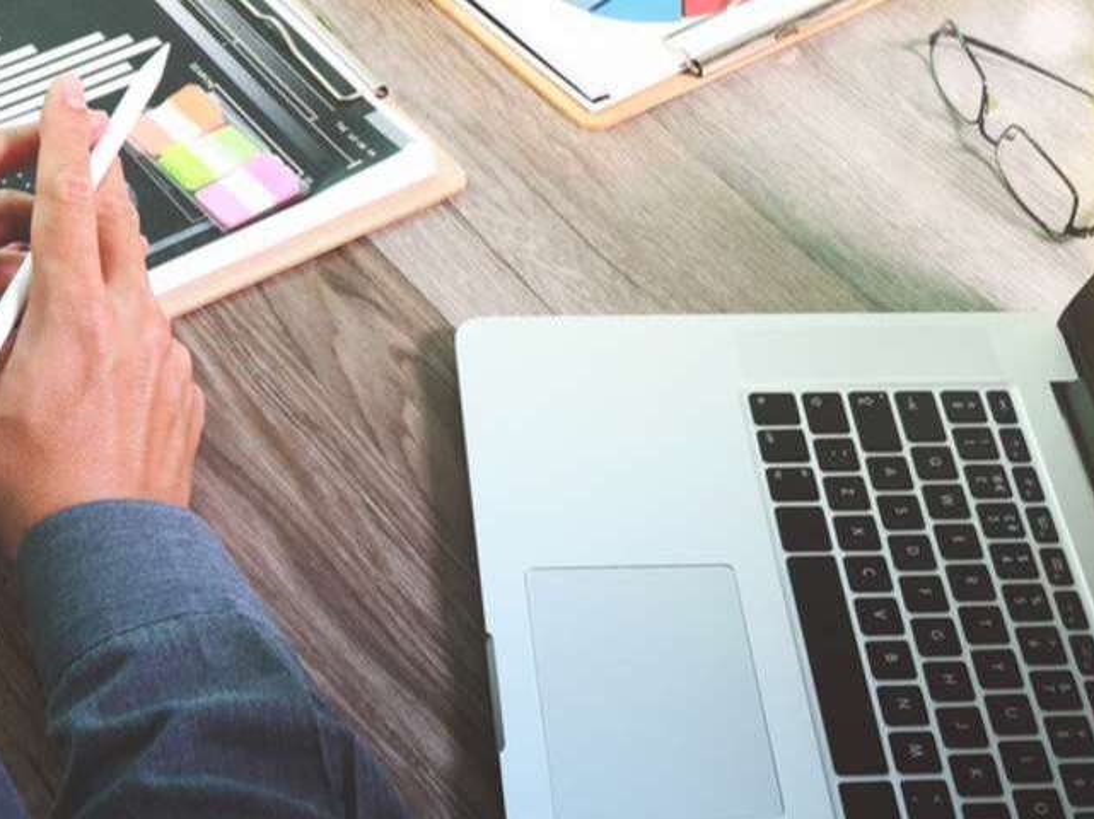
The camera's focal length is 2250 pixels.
How far off is the white stylus pen at [28, 265] from the eyeglasses at [1024, 147] in millimeters? A rough figure will do. Tell me briefly.
approx 492 millimetres
how long is the thing, the keyboard key at [837, 667]
I need it in millimeters. A rough figure will do. Tell me briefly.
About 88 millimetres, I think.
Give me the depth of the eyeglasses. I need it in millimeters. A rough figure will do. Tell me briefly.
The depth is 1098 millimetres.
How far does the camera sit from the keyboard key at [837, 667] in millimeters? A rough figure will do. Tell me briefly.
Estimated at 881 millimetres.
